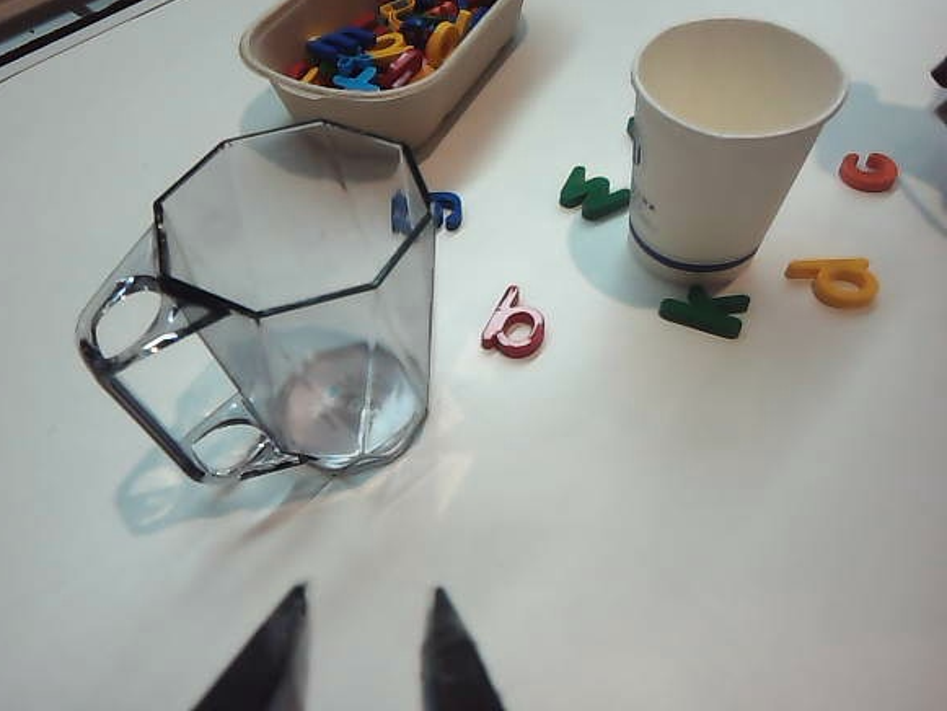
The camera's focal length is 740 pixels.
Suppose the paper cup is slid to the left in the camera's view while the gripper stays still. Relative to the gripper, is the paper cup moving toward it or away from it? Toward it
Hit the paper cup sideways toward the farthest side edge of the frame. Which way is that, right or left? Left
